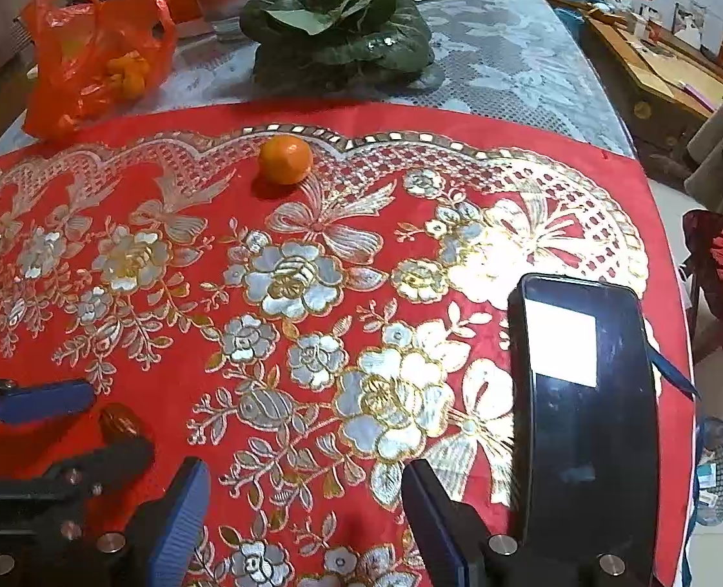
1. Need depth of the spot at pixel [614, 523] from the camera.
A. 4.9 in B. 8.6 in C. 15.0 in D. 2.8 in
A. 4.9 in
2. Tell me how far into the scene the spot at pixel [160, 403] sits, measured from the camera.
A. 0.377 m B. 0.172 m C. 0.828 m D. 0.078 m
B. 0.172 m
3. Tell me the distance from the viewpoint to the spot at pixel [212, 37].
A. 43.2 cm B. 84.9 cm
A. 43.2 cm
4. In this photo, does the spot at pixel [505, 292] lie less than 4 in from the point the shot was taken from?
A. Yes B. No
B. No
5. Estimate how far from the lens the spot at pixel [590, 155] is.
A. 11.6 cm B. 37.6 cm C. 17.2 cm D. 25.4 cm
D. 25.4 cm
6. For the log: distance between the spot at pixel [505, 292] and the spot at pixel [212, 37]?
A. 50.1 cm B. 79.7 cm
A. 50.1 cm
